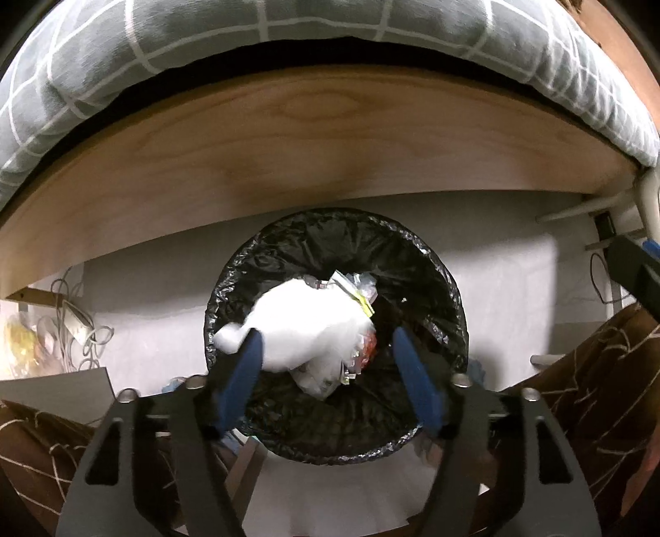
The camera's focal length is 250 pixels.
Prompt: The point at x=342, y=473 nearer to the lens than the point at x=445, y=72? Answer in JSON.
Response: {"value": false}

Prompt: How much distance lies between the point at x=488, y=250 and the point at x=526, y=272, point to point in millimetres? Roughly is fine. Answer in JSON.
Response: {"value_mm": 159}

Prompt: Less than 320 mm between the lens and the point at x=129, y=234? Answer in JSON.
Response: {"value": true}

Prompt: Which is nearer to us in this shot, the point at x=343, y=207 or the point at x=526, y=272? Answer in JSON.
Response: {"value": "point at x=343, y=207"}

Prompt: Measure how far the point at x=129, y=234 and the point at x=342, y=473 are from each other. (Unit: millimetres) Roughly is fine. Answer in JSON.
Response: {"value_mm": 619}

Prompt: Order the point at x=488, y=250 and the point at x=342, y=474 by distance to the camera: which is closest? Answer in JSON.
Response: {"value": "point at x=342, y=474"}

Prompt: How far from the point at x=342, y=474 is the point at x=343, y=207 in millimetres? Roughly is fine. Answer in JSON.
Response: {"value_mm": 576}

